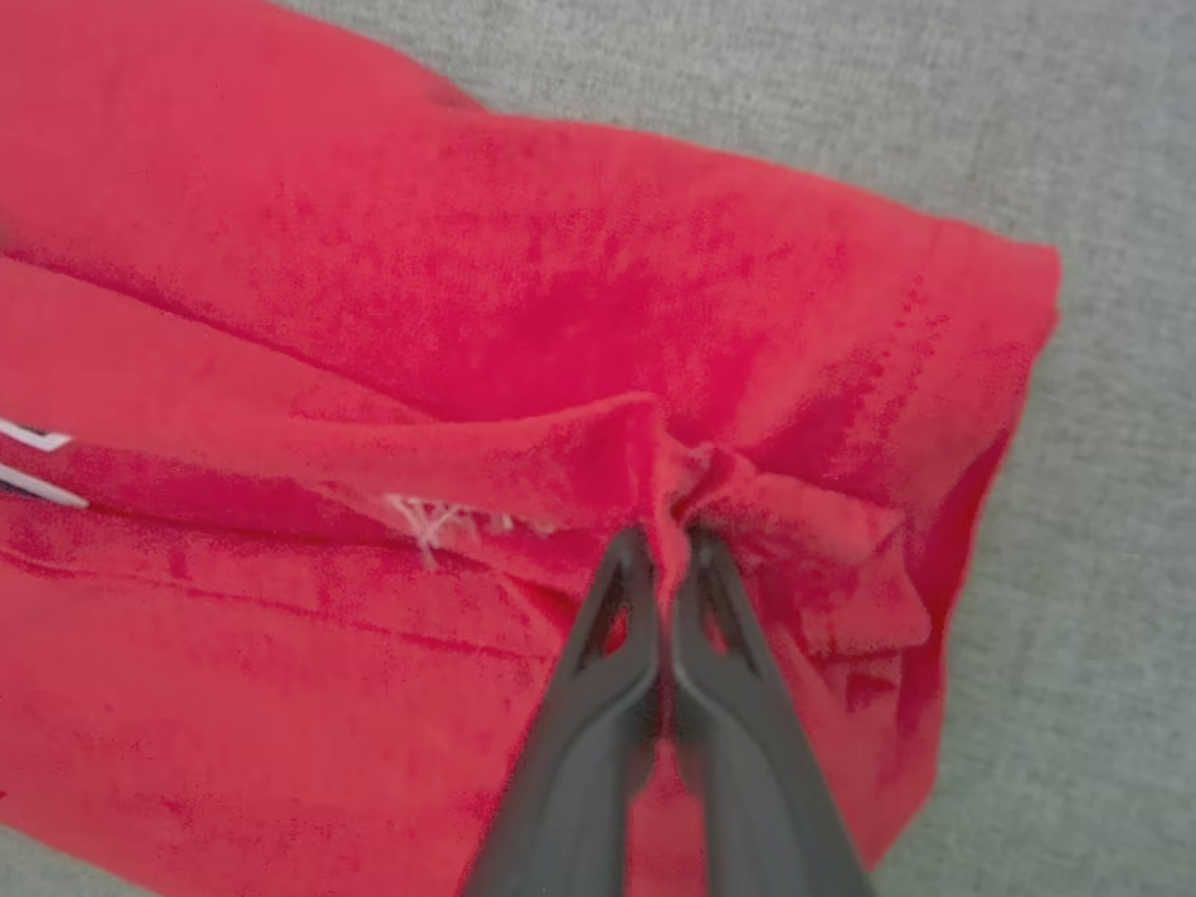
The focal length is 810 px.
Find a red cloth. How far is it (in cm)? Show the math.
Position in the image: (413, 334)
Edge pixels: (102, 864), (362, 40)
Span in the image = √((362 − 102)² + (864 − 40)²) = 864 px
Physical span ≈ 14.7 cm
Depth = focal length × physical span ÷ span in the image = 810 × 14.7 ÷ 864 = 13.8 cm
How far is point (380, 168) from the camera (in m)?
0.126
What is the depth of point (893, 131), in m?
0.127
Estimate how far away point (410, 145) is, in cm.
12.5
